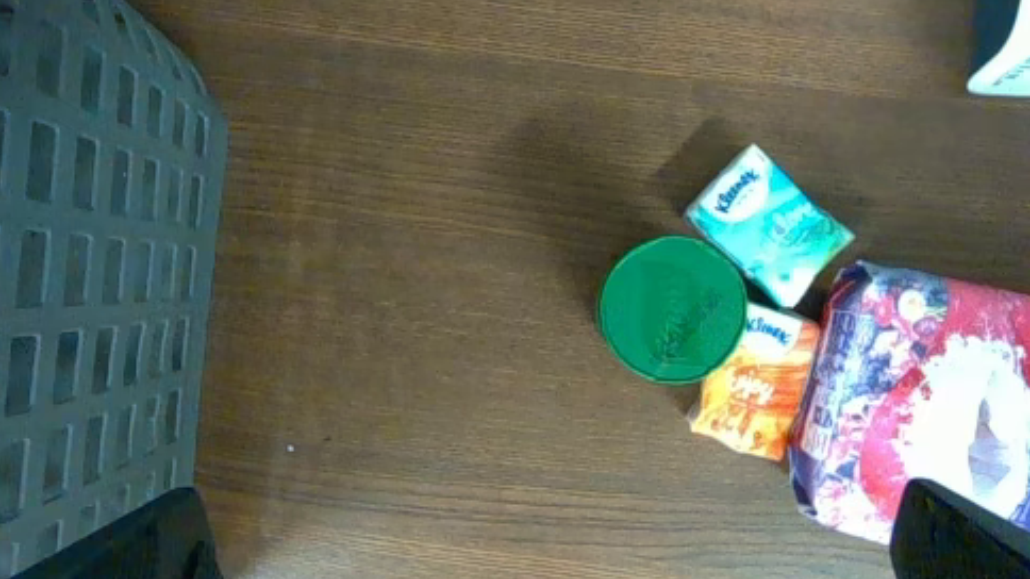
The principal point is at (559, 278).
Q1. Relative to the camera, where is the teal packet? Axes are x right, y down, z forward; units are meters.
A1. 0.100, -0.034, 0.360

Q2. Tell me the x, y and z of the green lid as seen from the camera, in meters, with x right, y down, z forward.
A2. 0.050, 0.012, 0.310

